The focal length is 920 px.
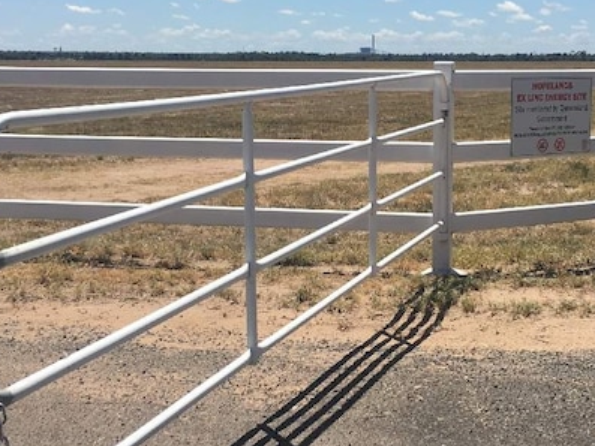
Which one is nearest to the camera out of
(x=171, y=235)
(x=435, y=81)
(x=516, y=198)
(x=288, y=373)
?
(x=288, y=373)

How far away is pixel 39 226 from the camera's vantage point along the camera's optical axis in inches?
410

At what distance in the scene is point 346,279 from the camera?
681 centimetres

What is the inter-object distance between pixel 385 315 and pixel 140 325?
2.48 meters

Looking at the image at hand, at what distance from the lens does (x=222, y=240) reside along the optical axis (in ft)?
29.6

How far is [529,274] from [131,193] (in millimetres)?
7802

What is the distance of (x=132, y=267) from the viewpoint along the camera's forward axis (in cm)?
756

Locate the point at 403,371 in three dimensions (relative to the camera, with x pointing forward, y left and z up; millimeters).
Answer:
(4715, -548, -765)

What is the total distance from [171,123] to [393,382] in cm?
2551

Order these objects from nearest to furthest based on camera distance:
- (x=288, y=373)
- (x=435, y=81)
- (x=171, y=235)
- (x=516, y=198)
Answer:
1. (x=288, y=373)
2. (x=435, y=81)
3. (x=171, y=235)
4. (x=516, y=198)

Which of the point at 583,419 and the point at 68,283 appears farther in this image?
the point at 68,283

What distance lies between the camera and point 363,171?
16.3 meters

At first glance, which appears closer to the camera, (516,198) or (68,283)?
(68,283)

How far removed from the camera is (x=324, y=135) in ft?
77.6

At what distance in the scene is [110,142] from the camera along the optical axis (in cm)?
736

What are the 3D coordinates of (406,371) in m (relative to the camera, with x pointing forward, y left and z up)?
(4.71, -0.56, -0.76)

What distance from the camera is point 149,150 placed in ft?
24.1

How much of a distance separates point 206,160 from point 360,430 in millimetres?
14444

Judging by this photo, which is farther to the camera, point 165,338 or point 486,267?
point 486,267

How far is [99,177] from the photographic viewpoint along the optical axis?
15.5 meters

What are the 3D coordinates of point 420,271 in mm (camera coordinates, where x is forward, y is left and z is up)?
(7010, -944, -375)

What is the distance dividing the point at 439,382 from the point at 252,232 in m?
1.21

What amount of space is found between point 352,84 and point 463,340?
159 centimetres
